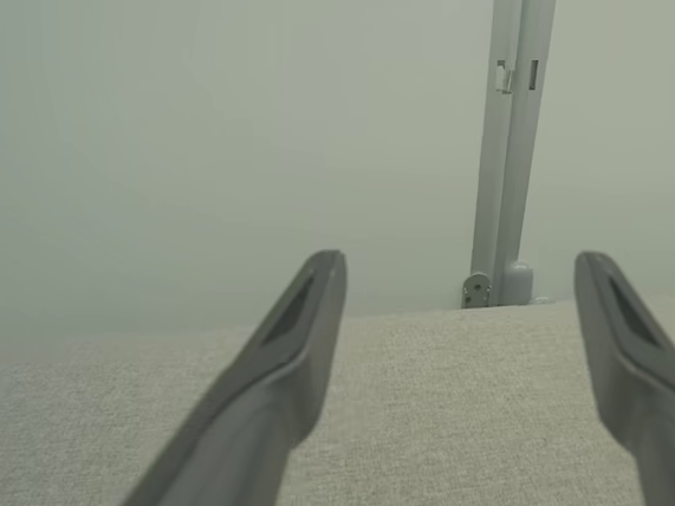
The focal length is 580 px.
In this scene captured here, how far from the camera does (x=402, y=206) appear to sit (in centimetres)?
66.5

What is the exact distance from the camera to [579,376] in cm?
32.3

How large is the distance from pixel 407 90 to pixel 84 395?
0.422 m

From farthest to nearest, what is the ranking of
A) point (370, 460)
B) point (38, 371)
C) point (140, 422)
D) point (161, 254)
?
point (161, 254) → point (38, 371) → point (140, 422) → point (370, 460)

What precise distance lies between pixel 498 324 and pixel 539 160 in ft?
1.104

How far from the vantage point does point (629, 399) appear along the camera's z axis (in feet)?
0.246

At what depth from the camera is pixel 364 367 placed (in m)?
0.347

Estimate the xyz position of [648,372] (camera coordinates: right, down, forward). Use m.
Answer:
(0.042, 0.016, 0.073)

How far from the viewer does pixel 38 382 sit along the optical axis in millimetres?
354

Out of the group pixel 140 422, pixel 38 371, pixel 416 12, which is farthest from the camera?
pixel 416 12

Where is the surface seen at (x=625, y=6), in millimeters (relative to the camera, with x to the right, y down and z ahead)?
(315, -273, 579)

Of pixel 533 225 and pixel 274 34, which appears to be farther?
pixel 533 225

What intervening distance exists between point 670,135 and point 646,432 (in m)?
0.704

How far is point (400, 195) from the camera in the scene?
65.9 centimetres

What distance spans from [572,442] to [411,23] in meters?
0.449

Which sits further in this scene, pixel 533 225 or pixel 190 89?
pixel 533 225

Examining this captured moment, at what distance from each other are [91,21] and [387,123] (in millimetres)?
293

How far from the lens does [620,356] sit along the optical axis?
3.01 inches

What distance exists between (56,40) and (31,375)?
1.159ft

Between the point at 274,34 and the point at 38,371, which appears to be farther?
the point at 274,34

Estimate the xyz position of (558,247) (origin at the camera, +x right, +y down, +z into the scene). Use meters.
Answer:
(0.288, -0.007, 0.713)

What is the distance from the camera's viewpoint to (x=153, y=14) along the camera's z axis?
1.863ft

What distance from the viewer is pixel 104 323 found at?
0.711 m
